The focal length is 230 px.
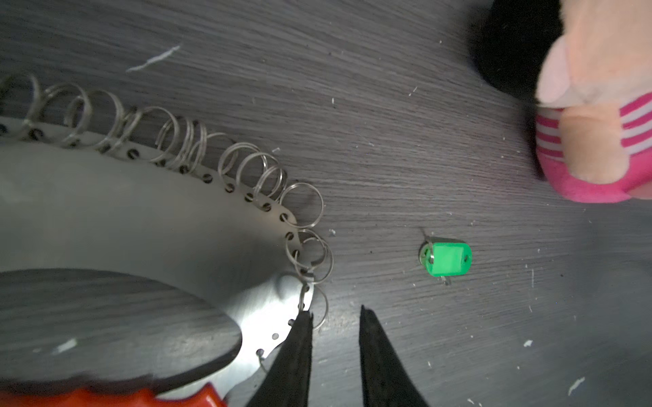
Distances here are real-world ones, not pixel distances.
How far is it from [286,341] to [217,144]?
0.086m

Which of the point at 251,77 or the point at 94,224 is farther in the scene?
the point at 251,77

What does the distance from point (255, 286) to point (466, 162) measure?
166 millimetres

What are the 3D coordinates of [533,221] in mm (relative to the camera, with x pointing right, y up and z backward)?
(182, -23, -209)

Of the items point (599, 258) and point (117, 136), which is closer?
point (117, 136)

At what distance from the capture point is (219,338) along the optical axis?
0.114 m

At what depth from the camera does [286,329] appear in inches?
4.80

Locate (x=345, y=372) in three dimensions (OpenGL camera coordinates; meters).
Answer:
(0.007, -0.103, -0.141)

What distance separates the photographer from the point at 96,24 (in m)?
0.092

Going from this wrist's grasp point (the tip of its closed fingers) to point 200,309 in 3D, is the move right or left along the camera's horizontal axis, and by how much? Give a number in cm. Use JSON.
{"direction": "left", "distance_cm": 6.4}

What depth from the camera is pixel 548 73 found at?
120 millimetres

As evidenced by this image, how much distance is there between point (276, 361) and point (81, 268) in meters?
0.089

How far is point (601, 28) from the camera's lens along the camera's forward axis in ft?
0.359

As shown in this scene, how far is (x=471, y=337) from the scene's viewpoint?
0.602 feet

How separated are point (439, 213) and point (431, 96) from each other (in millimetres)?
77

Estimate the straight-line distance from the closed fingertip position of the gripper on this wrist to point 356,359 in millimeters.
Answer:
70

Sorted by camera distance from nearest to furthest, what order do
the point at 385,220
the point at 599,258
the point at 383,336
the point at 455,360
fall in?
the point at 383,336 → the point at 385,220 → the point at 455,360 → the point at 599,258

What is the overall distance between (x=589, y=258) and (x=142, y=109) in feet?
1.339

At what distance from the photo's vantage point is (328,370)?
13.7 centimetres

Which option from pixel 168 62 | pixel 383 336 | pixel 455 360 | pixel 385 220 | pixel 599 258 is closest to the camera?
pixel 383 336

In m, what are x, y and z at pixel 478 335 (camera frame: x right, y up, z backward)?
(0.118, -0.109, -0.187)

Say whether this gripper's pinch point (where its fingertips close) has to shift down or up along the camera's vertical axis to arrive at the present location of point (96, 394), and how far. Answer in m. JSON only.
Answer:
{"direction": "down", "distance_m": 0.028}

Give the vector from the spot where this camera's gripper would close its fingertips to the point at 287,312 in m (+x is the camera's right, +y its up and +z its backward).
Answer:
(-0.024, -0.008, -0.028)

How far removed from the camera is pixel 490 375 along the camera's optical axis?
7.65 inches

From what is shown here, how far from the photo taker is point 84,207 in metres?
0.090

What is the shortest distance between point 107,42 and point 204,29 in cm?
3.8

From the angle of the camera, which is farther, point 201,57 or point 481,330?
point 481,330
